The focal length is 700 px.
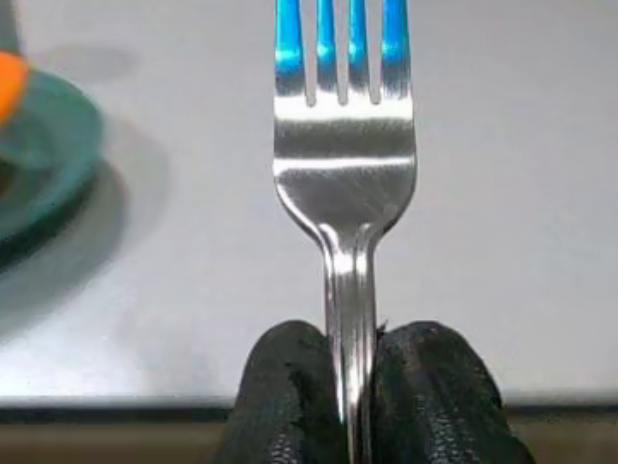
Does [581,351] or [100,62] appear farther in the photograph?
[100,62]

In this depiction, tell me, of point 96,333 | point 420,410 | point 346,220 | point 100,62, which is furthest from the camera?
point 100,62

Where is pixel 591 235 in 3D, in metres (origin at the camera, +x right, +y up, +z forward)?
(0.137, -0.002, 0.338)

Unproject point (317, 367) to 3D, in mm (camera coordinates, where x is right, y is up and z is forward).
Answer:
(1, -17, 84)

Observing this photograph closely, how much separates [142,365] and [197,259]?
66mm

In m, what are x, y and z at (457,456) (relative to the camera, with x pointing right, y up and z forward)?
(0.014, -0.021, 0.065)

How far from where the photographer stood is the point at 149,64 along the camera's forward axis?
1.597 feet

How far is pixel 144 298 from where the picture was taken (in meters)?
0.28

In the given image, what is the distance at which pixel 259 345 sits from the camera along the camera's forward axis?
102mm

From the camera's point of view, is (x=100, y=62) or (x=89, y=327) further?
(x=100, y=62)

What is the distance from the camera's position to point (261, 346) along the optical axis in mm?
100

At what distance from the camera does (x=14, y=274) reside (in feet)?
0.94

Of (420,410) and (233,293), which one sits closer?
(420,410)

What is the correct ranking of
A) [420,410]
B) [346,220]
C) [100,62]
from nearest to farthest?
[420,410]
[346,220]
[100,62]

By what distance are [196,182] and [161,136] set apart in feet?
0.18

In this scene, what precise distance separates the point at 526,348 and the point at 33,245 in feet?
0.69

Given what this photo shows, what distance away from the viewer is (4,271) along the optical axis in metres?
0.29

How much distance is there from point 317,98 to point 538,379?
0.576 ft

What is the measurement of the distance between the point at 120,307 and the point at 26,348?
0.04m

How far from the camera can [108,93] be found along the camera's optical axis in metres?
0.44

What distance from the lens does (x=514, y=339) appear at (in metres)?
0.27

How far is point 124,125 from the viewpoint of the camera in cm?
40.2

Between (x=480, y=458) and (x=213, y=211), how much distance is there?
0.28m
